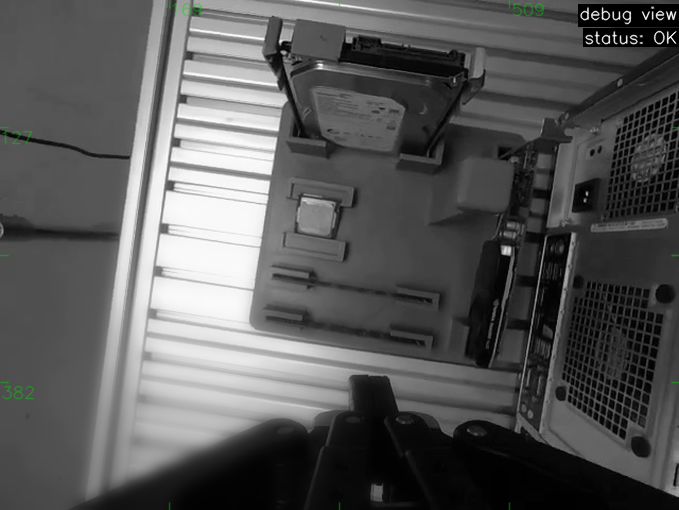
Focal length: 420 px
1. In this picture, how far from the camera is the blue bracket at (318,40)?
Close to 21.7 centimetres.
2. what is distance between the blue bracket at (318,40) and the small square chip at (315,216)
About 16.5 centimetres.
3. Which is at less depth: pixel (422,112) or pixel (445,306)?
pixel (422,112)
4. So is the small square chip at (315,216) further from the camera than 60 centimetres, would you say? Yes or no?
no
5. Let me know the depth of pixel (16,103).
The camera is 120.1 centimetres from pixel (16,103).
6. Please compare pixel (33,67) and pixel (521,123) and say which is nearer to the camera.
Pretty sure it's pixel (521,123).
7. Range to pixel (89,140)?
It's 118.6 centimetres away.
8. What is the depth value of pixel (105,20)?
Somewhere near 118.9 centimetres.
